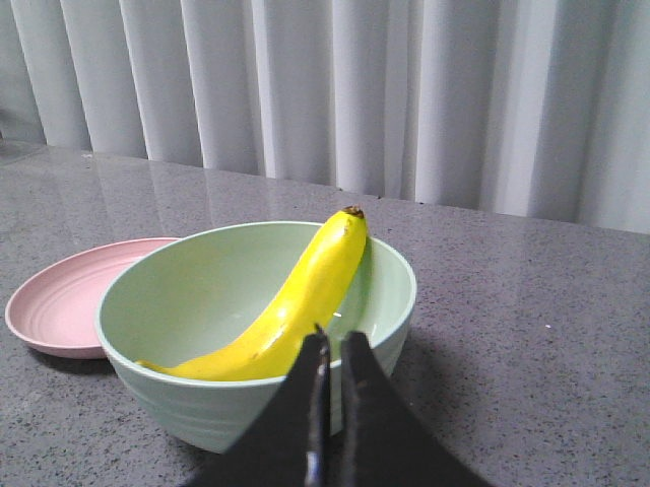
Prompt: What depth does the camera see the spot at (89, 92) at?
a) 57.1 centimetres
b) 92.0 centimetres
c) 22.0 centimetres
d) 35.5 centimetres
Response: b

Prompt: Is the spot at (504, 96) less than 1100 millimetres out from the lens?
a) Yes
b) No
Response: a

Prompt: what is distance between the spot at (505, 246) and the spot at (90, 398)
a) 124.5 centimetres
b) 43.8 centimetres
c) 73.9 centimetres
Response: b

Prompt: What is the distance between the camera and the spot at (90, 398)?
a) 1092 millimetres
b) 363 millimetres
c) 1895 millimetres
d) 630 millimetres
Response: b

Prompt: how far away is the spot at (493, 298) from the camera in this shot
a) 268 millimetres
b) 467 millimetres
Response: b

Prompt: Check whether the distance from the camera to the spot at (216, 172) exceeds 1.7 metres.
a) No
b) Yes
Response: a

